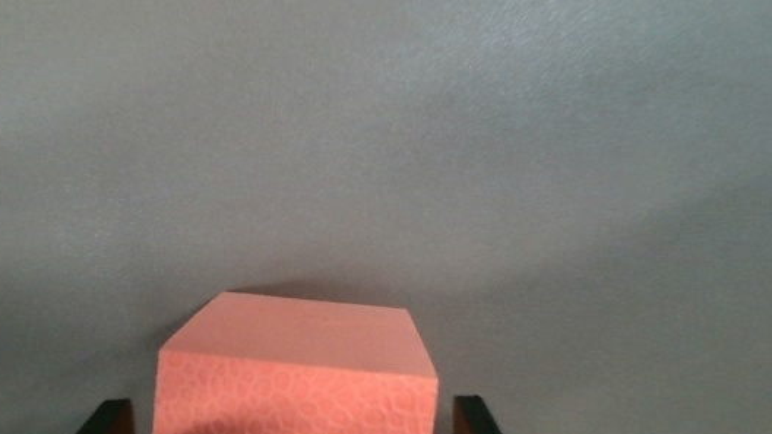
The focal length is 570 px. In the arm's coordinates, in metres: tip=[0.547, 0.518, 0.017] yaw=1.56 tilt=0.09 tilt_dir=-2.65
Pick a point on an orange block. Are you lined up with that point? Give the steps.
Orange block: at (294, 414)
Where the gripper would land: (295, 406)
Error right in the image ≈ 0.004 m
Error up in the image ≈ 0.017 m
Image right, in the arm's axes = (cos(yaw), sin(yaw)) = (cos(1.56), sin(1.56)) = (0.011, 1.000)
Image up, in the arm's axes = (-sin(yaw), cos(yaw)) = (-1.000, 0.011)
Move = error right · image right + error up · image up = 0.004 · (0.011, 1.000) + 0.017 · (-1.000, 0.011) = (-0.017, 0.004) m
Goal = tip + move = (0.547, 0.518) + (-0.017, 0.004) = (0.530, 0.522) m
Length of the move = √((-0.017)² + 0.004²) = 0.017 m
Lined up (within 0.02 m)? 0.017 < 0.02, so yes
